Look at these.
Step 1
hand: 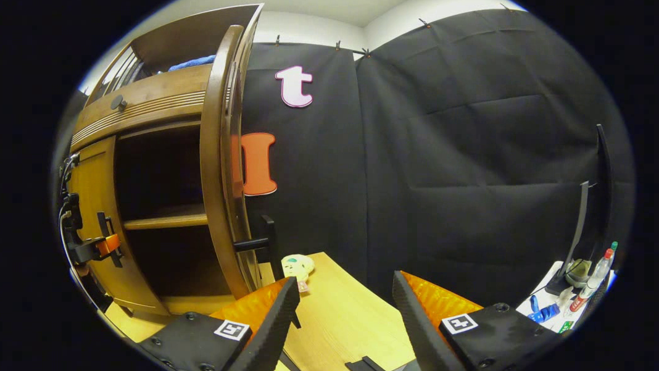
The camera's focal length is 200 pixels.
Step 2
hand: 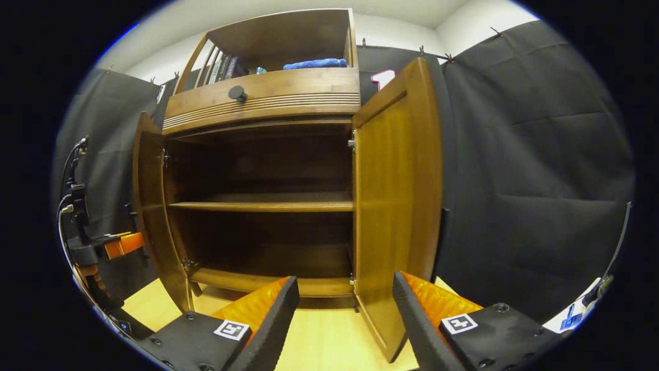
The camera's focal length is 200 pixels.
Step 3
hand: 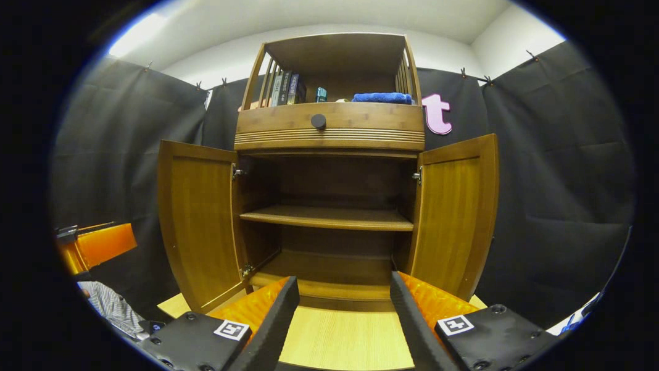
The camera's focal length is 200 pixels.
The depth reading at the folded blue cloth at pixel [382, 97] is 53.7 cm.
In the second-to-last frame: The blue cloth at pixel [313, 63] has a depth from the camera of 44.4 cm.
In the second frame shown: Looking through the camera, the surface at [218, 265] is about 61.7 cm away.
